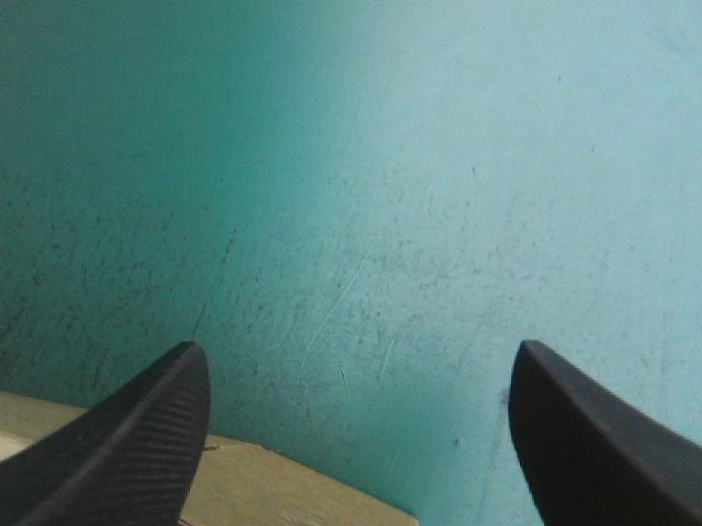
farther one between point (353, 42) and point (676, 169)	point (353, 42)
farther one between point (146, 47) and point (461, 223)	point (146, 47)
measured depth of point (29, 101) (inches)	16.1
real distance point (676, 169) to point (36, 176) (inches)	17.0
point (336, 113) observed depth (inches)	15.0
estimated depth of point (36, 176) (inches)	15.3
